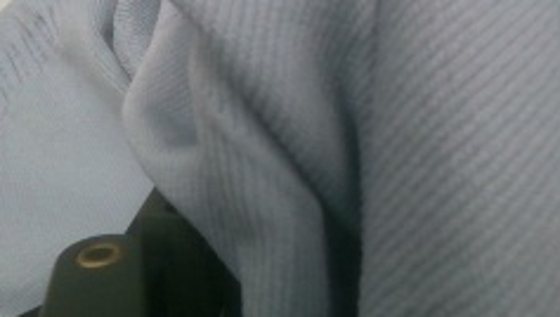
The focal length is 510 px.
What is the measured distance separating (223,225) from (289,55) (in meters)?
0.03

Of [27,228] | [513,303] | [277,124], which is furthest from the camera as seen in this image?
[27,228]

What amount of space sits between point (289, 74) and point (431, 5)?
0.02 m

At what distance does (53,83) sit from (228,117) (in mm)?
163

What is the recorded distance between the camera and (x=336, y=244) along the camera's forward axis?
83 millimetres

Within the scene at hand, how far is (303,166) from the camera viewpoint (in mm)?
77

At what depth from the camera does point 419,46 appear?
0.06 metres

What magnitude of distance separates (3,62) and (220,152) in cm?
17.6

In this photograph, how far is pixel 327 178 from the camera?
0.255 feet

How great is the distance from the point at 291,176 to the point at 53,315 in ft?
0.12

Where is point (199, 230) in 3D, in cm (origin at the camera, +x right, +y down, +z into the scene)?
(-1.4, 1.2, 8.9)

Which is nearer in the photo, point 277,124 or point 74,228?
point 277,124

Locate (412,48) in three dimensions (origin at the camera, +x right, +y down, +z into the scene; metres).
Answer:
(0.016, -0.013, 0.059)

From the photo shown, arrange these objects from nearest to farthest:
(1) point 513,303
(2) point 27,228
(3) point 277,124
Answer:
(1) point 513,303, (3) point 277,124, (2) point 27,228

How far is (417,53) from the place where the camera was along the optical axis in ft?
0.19

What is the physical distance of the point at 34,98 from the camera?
21.1 centimetres

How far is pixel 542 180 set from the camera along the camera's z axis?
56 millimetres

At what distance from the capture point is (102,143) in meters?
0.21

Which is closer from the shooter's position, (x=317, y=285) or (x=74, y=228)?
(x=317, y=285)

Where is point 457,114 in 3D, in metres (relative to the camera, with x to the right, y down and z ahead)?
(0.020, -0.005, 0.056)

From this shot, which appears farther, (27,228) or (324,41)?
(27,228)

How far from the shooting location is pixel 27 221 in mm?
193

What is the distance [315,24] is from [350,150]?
0.063ft
